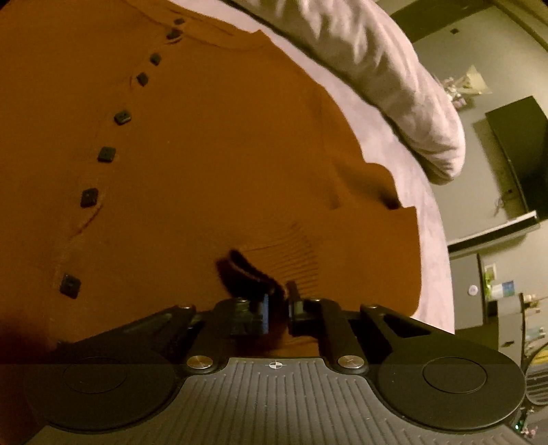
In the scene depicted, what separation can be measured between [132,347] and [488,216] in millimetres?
2067

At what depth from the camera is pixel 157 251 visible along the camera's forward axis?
4.73 inches

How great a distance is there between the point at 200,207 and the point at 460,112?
252.3 cm

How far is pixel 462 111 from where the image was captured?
1664 mm

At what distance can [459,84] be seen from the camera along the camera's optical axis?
1.42m

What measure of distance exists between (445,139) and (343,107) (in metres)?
0.32

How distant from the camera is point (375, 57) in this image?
0.34 m

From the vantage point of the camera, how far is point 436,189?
179.2cm

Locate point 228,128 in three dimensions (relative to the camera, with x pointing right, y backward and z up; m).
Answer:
(-0.034, -0.177, 0.072)

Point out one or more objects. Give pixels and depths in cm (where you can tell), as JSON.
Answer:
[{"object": "brown buttoned cardigan", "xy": [205, 154], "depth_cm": 15.7}, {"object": "bunched grey duvet", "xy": [396, 75], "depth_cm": 36.2}, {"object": "dark screen", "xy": [520, 151]}]

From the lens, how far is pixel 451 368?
1.89 inches

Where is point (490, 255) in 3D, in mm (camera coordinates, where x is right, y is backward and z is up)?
(1379, -1188, -192)

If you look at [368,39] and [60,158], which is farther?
[368,39]

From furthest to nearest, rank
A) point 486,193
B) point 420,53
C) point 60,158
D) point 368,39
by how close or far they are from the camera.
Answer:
point 420,53 → point 486,193 → point 368,39 → point 60,158

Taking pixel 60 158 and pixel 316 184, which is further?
pixel 316 184

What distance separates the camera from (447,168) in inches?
21.15

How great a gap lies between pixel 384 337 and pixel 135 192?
0.13 meters

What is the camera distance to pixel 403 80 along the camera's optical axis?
0.37 m
